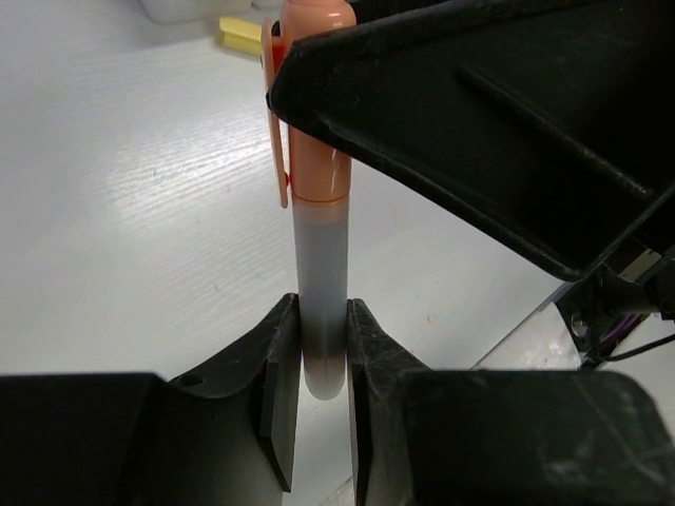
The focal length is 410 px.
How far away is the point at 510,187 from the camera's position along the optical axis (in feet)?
0.280

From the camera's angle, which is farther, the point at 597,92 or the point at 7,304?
the point at 7,304

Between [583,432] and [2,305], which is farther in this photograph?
[2,305]

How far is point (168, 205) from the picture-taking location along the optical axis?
0.995 ft

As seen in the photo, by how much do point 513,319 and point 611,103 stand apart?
41.6 centimetres

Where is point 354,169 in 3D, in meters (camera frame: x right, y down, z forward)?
(0.014, -0.084, 0.388)

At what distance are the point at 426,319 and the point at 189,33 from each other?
325 millimetres

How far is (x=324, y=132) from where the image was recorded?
0.077 meters

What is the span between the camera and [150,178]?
0.300m

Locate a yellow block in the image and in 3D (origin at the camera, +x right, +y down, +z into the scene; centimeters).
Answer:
[242, 32], at (-8.1, -18.6, 33.5)

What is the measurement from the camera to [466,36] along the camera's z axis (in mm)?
72

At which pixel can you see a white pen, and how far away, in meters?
(322, 253), 0.105 meters

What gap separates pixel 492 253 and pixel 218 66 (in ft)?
1.086

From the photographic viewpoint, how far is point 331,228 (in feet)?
0.332

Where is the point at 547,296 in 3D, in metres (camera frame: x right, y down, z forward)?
(0.249, 0.045, 0.492)

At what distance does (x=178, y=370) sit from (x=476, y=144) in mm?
271

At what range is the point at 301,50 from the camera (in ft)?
0.235

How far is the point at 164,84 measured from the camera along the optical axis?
0.315 m

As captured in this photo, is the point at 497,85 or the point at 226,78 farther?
the point at 226,78
